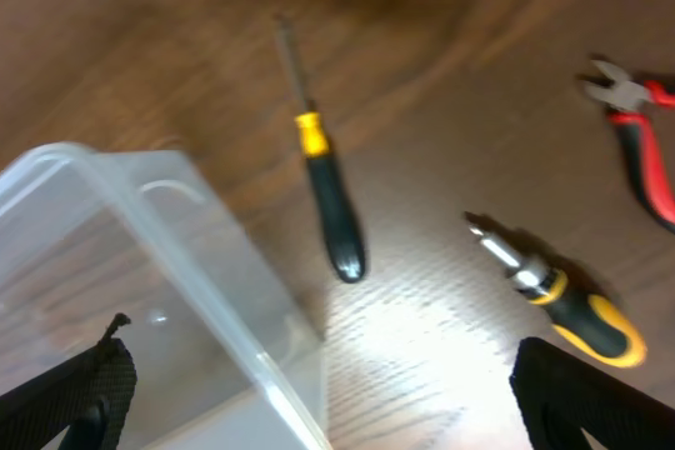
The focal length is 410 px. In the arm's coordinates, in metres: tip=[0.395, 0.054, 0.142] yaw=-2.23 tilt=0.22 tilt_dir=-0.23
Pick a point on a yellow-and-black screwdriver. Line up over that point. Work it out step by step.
Yellow-and-black screwdriver: at (555, 294)
Spot straight below the gripper: (343, 228)
Offset right in the image ≈ 0.117 m
Offset up in the image ≈ -0.031 m
Image right, in the arm's axes = (cos(yaw), sin(yaw)) = (cos(-2.23), sin(-2.23)) = (-0.612, -0.790)
Image up, in the arm's axes = (-sin(yaw), cos(yaw)) = (0.790, -0.612)
Move = offset right · image right + offset up · image up = 0.117 · (-0.612, -0.790) + (-0.031) · (0.790, -0.612) = (-0.096, -0.073) m
Goal = tip + move = (0.395, 0.054) + (-0.096, -0.073) = (0.299, -0.019) m
Length of the move = √((-0.096)² + (-0.073)²) = 0.121 m
Lined up before moving (within 0.02 m)? 0.121 ≥ 0.02, so no
